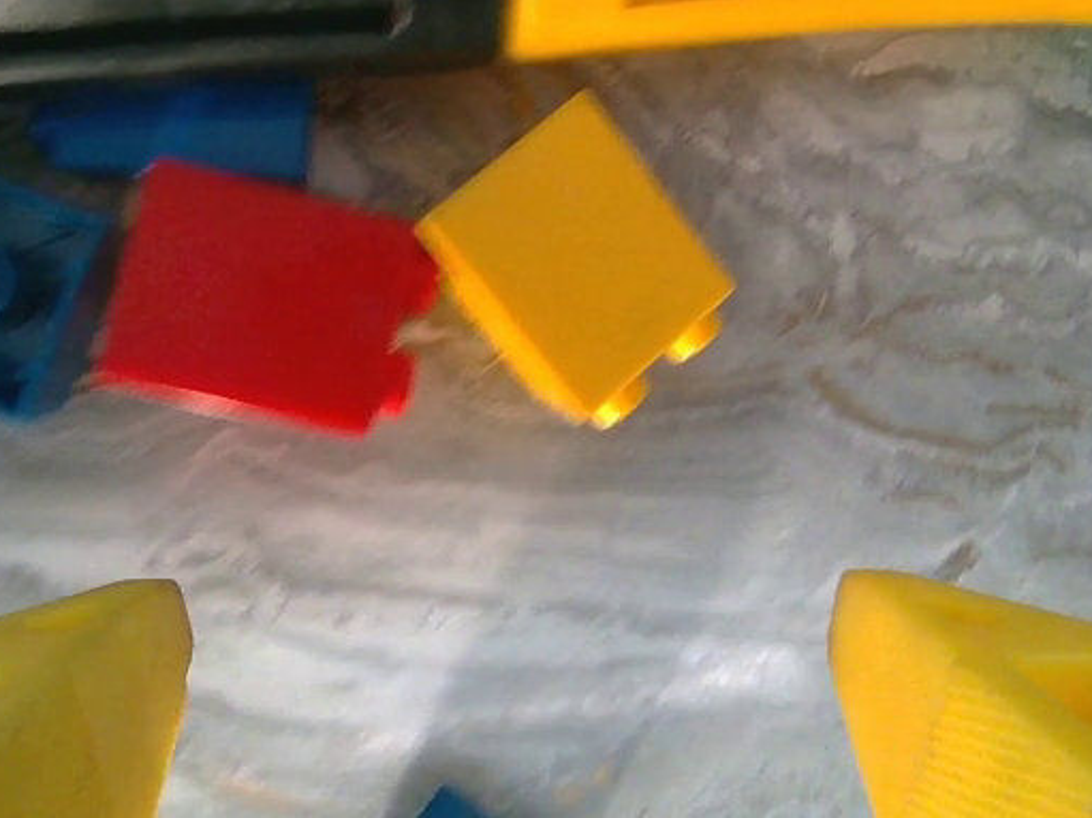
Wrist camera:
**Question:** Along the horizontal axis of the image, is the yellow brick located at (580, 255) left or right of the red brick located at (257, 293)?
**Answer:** right

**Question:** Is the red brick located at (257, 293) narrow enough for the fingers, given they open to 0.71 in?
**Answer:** Nope

